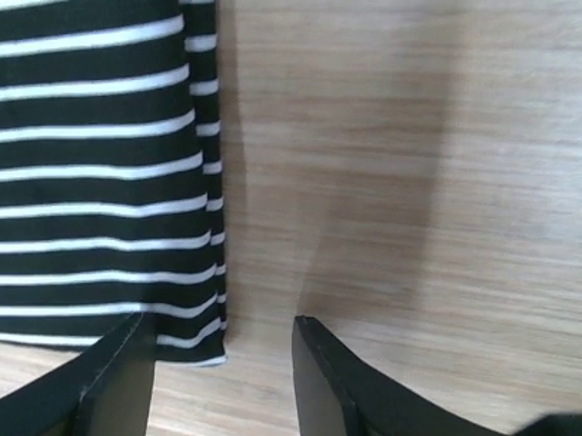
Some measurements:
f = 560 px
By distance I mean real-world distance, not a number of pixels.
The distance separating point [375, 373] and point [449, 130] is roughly 5.5 cm.
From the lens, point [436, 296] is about 13.9 cm away.
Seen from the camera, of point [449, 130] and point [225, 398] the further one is point [225, 398].
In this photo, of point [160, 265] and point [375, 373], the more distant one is point [160, 265].
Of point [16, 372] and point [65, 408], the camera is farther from point [16, 372].
